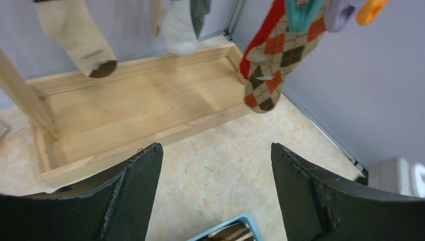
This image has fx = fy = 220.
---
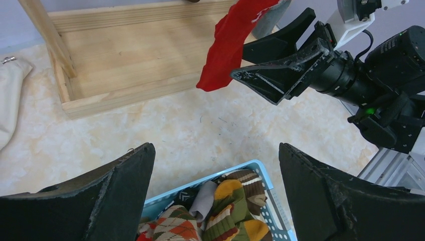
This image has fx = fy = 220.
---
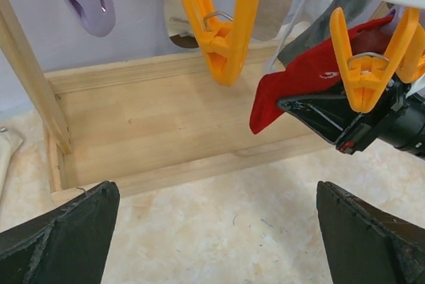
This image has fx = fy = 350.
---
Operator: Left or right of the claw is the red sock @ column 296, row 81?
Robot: right
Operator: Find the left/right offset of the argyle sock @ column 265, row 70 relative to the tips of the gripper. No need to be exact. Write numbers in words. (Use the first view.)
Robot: right: nine centimetres
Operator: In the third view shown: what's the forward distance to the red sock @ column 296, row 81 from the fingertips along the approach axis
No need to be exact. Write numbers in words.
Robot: twenty-one centimetres
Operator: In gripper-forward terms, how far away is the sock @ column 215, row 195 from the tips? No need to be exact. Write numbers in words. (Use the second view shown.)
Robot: six centimetres
